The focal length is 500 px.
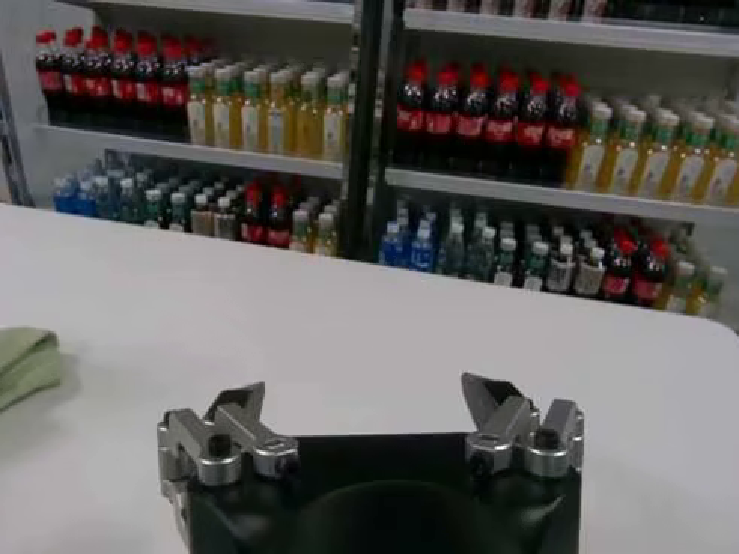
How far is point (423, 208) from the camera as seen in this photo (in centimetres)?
145.4

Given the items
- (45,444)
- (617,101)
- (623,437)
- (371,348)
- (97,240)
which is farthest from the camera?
(617,101)

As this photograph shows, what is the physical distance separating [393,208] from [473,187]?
0.314 m

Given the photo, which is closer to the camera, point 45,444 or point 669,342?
point 45,444

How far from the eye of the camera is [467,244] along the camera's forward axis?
4.291 ft

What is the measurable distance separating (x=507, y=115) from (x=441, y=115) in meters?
0.153

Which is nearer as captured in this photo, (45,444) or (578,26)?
(45,444)

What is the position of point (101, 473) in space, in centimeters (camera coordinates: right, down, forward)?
(-16.2, 11.9, 29.4)

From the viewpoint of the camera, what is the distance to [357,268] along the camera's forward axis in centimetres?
57.0

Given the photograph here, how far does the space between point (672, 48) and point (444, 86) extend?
0.480m

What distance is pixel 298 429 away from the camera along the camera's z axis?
34.3 centimetres

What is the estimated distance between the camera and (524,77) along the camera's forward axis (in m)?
1.264

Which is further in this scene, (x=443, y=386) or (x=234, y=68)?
(x=234, y=68)

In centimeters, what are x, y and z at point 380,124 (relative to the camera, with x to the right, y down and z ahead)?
(2.3, -34.3, 112.6)

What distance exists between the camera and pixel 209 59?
55.54 inches

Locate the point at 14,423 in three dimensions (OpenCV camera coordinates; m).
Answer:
(-0.235, 0.097, 0.319)

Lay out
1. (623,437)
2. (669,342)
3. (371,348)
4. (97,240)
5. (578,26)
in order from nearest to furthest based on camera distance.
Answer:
(623,437), (371,348), (669,342), (97,240), (578,26)

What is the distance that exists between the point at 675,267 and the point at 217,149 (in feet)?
3.867

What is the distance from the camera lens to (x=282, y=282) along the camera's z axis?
1.718 feet

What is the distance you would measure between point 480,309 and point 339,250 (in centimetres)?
82.4

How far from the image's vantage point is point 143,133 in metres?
1.320

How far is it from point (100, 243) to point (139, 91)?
0.890 meters

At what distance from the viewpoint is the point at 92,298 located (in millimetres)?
459
